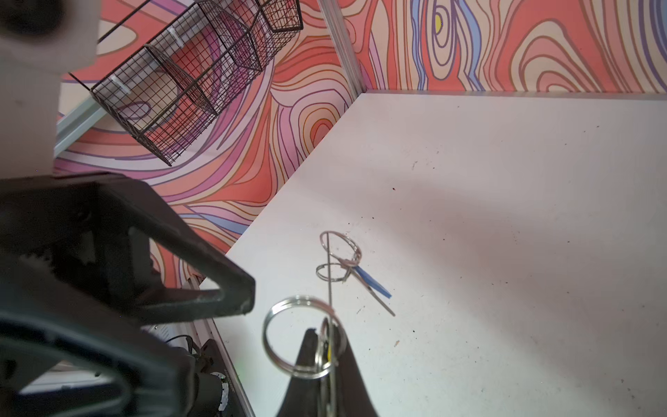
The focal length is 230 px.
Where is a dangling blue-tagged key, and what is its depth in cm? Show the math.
Position in the image: (373, 284)
Edges: (353, 267), (389, 298)
Apparent size = sqrt((389 - 353)^2 + (298 - 267)^2) = 48 px
Physical size: about 7.5 cm
Distance from the camera = focal length * physical size / apparent size = 230 * 7.5 / 48 = 35.9 cm
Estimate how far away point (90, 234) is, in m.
0.105
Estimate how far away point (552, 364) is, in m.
0.248
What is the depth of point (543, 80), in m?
0.448
